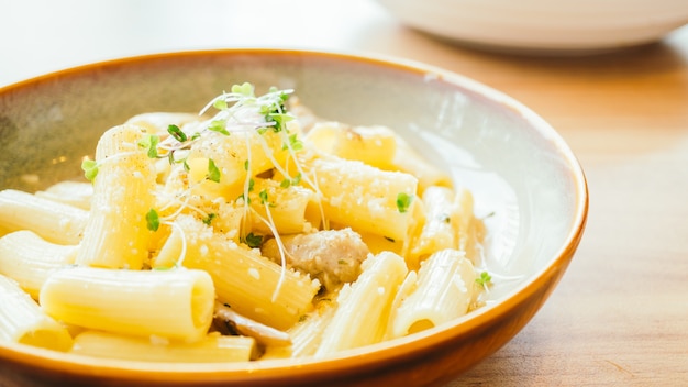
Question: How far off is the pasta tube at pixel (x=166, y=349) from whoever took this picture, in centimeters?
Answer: about 27.7 centimeters

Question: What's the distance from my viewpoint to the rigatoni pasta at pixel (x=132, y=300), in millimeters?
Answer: about 278 millimeters

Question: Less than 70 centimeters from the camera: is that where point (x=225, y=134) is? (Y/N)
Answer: Y

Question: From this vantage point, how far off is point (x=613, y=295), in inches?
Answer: about 13.9 inches

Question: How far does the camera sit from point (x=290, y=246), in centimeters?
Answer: about 32.5 centimeters

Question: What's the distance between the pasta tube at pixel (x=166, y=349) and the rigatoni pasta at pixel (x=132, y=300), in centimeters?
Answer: about 1.5 centimeters

